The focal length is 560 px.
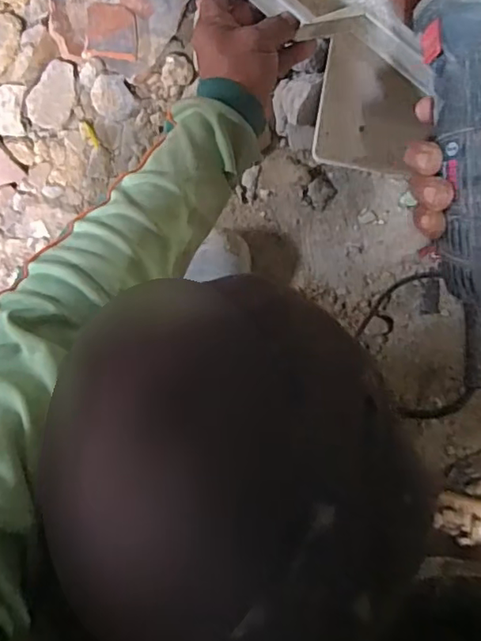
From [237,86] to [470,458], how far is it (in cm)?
50.1

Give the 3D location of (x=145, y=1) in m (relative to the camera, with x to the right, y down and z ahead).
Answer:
(-0.107, -0.366, 0.569)

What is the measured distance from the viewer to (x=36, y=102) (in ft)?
1.990

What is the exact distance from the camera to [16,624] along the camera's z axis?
0.243m

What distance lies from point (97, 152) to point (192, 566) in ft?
1.595

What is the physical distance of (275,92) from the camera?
1.993 ft

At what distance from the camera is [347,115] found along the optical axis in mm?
510

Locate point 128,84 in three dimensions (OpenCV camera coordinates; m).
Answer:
(-0.133, -0.282, 0.610)

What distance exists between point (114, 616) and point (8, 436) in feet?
0.294

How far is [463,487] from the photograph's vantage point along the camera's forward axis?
2.326ft

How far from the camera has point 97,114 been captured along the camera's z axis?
2.042 ft

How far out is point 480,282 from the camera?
1.199 feet

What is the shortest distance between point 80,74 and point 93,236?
342 millimetres

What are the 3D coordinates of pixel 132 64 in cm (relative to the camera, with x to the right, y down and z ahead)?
(-12.6, -30.1, 59.7)

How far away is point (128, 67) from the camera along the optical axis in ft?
1.975

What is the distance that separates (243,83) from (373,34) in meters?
0.142

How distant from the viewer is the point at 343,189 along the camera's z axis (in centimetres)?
62.3
